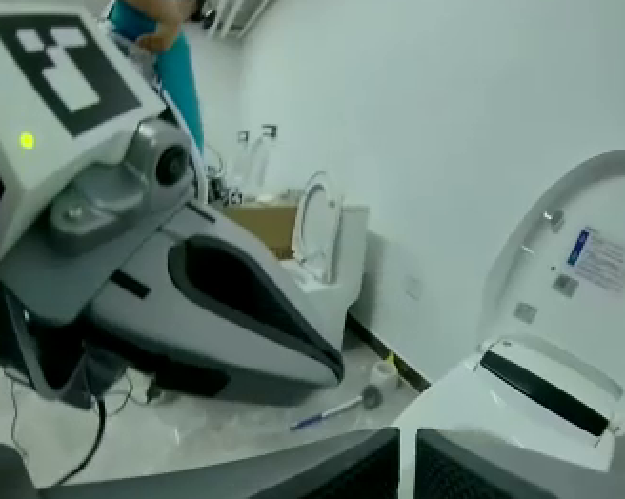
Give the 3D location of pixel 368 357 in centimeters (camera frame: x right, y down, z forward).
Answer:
(25.0, 51.4, 130.6)

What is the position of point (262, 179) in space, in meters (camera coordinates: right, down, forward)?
(-0.340, -0.457, 2.002)

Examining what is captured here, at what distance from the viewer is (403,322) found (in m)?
1.121

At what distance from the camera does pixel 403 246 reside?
110.6 cm

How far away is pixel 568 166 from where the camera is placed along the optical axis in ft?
1.674

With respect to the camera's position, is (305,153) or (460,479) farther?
(305,153)

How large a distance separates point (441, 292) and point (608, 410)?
0.655 m

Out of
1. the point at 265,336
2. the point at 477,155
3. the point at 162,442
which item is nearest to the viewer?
the point at 265,336

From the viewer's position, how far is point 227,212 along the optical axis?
131.6 centimetres

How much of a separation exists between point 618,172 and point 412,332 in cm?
89.6

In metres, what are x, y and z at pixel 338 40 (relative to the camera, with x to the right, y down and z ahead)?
(0.075, -1.237, 1.591)

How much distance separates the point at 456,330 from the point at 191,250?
0.939 meters

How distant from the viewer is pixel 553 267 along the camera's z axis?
0.472 m

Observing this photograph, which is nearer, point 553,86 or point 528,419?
point 528,419

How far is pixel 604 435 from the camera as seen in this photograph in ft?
0.900

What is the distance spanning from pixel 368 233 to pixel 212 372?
1260 millimetres

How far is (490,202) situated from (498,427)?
0.616 m

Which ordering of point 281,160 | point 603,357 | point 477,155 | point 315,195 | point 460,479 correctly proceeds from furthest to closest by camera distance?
point 281,160, point 315,195, point 477,155, point 603,357, point 460,479

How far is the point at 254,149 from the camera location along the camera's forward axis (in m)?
2.175

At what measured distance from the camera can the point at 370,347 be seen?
4.489 ft

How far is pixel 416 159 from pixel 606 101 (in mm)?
664

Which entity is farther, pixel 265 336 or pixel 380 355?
pixel 380 355

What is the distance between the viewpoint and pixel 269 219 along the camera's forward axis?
1409 millimetres
